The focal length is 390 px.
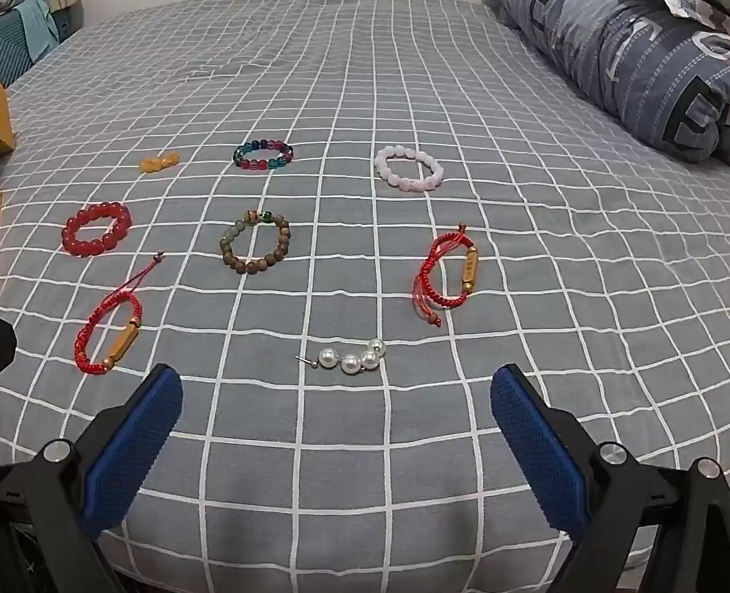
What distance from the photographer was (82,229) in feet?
0.99

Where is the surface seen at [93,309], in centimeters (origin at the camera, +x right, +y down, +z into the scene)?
(-20.6, 1.4, 24.9)

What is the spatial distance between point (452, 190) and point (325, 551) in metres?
0.32

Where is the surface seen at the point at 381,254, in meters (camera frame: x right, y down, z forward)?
(0.013, -0.033, 0.302)

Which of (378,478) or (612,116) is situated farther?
(612,116)

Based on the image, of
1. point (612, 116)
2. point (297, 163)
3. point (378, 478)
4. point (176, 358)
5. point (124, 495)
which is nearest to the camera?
point (124, 495)

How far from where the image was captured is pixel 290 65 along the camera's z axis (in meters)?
0.63

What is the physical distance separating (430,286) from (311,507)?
0.17 m

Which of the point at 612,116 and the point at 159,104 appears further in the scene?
the point at 612,116

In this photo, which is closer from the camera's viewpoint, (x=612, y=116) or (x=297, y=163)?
(x=297, y=163)

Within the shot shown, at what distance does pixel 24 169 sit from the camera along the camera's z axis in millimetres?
373

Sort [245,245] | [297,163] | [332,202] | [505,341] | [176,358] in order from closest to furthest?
[176,358]
[505,341]
[245,245]
[332,202]
[297,163]

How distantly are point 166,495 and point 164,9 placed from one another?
133.4 centimetres

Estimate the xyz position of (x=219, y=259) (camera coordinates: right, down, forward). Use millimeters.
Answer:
(-111, -27, 287)

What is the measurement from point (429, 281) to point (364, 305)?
0.05m

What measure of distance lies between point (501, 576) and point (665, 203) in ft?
1.45

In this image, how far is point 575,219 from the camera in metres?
0.34

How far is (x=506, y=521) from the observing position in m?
0.18

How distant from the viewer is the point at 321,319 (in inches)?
10.21

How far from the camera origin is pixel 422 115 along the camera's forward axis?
0.48 metres

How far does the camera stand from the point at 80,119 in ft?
1.58

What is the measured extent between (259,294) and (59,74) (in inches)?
39.69

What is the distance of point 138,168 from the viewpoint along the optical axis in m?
0.37
